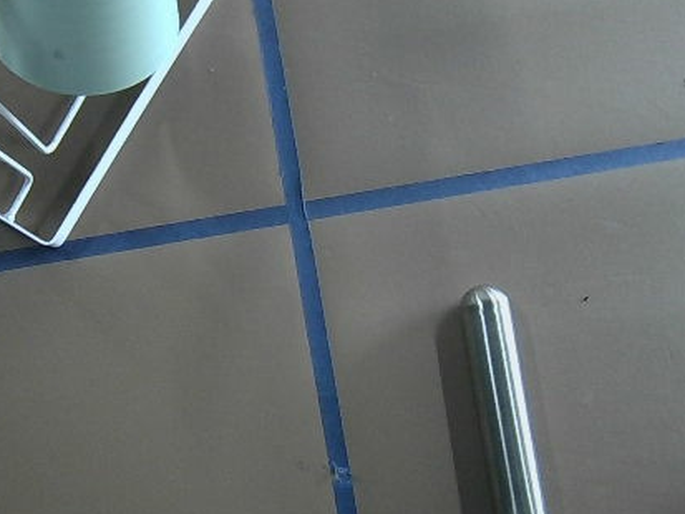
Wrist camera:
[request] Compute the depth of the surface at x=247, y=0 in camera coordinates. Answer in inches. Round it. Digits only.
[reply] 16
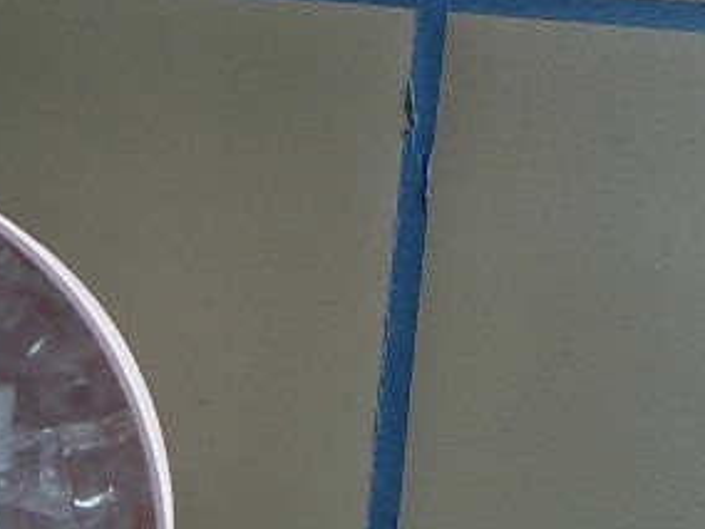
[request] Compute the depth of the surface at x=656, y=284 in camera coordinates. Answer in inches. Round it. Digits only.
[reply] 15
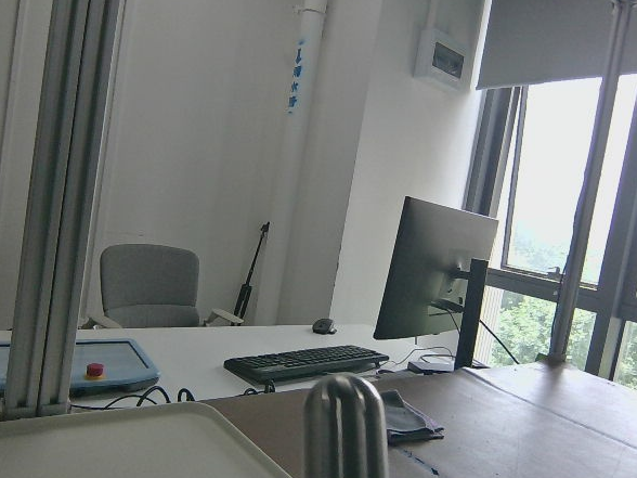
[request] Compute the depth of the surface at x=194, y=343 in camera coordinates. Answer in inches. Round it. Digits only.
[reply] 52
